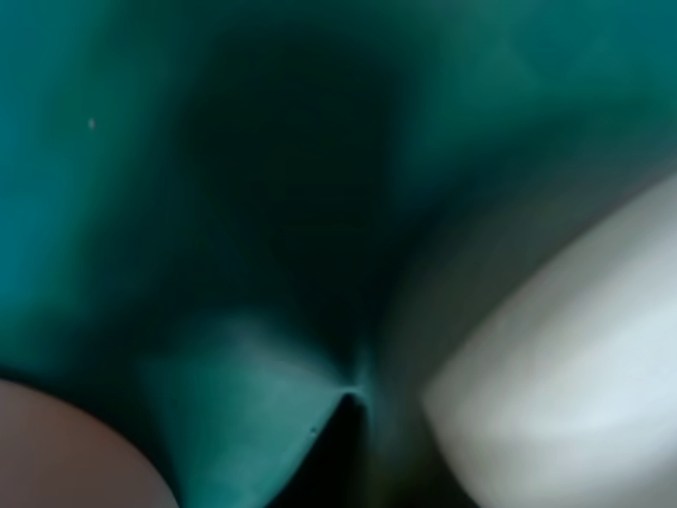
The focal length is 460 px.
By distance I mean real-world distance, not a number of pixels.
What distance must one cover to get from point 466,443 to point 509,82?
84 mm

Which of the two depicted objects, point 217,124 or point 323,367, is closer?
point 217,124

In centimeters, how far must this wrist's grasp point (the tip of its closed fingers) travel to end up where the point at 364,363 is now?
1.3

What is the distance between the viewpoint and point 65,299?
0.307 ft

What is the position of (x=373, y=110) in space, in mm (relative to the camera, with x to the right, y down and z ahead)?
(7, -26, 84)

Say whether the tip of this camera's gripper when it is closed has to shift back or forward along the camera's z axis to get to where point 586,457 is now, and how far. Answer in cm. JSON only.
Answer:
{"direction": "forward", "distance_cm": 1.9}

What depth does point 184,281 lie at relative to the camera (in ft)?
0.305

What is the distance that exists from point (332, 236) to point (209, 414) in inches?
2.01

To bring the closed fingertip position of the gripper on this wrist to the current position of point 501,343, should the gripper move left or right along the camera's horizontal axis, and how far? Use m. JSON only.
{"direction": "right", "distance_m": 0.031}

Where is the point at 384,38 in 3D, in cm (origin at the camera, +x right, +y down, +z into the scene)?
(0.8, -3.7, 7.8)

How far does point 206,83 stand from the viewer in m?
0.079

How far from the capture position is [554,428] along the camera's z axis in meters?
0.111

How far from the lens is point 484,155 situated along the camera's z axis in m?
0.090

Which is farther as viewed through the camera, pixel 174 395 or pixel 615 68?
pixel 174 395

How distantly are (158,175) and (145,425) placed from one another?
0.189 feet

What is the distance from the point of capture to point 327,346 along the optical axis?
0.333 ft

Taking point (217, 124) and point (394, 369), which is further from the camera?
point (394, 369)

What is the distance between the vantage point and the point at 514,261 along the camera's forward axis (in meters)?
0.099

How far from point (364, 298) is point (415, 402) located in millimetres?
31

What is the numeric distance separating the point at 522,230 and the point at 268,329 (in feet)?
0.192

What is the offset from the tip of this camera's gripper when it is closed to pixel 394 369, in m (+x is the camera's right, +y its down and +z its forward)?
(0.006, -0.007, 0.010)

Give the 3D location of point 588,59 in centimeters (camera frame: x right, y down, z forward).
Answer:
(4.7, -3.7, 8.2)

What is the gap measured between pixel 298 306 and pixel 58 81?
0.187 feet

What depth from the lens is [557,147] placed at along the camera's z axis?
9.0 cm

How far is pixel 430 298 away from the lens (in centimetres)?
10.1
